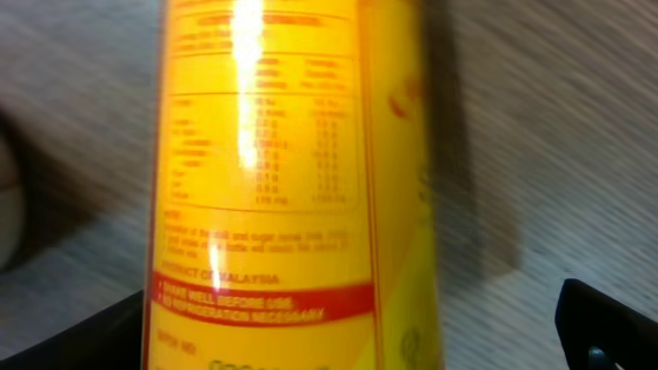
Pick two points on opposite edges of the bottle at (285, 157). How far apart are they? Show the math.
Real size ≈ 4.5 cm
Edges: (158, 157), (426, 157)
Size in the image = 426 - 158 = 268 px
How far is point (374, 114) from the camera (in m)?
0.061
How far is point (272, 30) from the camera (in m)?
0.057
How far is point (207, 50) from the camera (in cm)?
5.8
